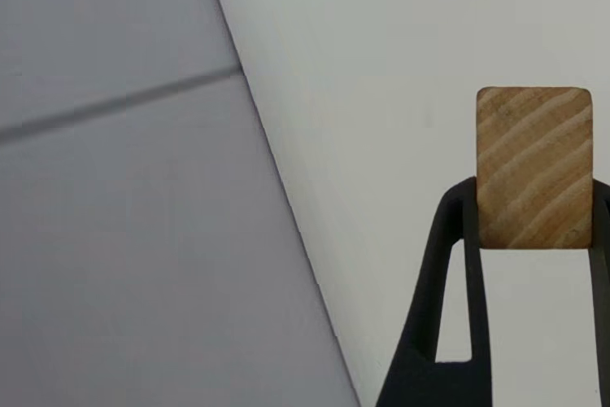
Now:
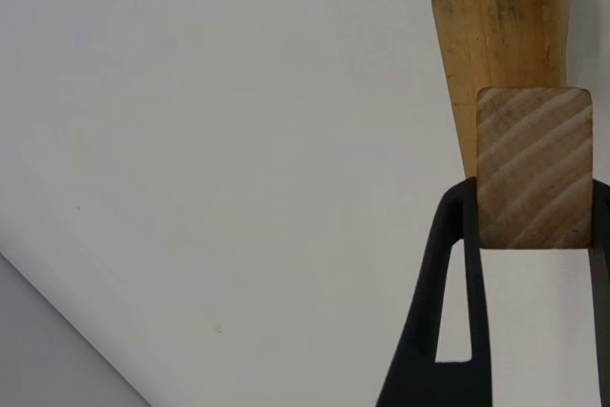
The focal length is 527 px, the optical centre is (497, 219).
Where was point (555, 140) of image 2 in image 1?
moved
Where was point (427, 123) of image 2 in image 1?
out of view
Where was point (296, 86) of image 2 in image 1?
out of view
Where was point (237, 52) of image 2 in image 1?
out of view
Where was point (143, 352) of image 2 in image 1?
[339, 190]
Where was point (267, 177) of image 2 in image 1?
out of view
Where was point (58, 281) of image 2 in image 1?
[286, 92]
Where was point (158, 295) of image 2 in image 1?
[381, 79]
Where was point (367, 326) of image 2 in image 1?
[604, 46]
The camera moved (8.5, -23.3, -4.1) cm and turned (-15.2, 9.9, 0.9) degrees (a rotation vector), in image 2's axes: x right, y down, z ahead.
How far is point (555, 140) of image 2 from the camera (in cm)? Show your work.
Match in image 1: it moved, so can't triangulate
Depth by eye ≈ 10.7 cm
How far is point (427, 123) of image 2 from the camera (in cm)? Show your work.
Match in image 1: out of view, so can't triangulate
Depth by eye ≈ 19.8 cm
